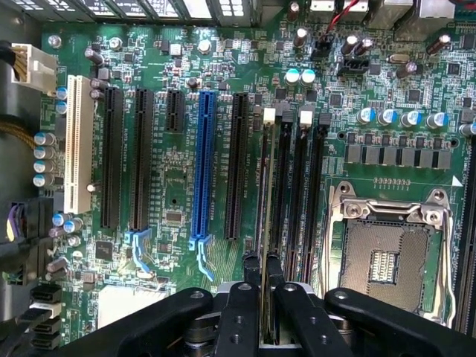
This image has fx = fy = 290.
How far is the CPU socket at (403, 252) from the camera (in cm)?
17.9
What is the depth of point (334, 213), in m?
0.181
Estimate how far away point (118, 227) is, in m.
0.196
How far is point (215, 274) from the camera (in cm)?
19.3
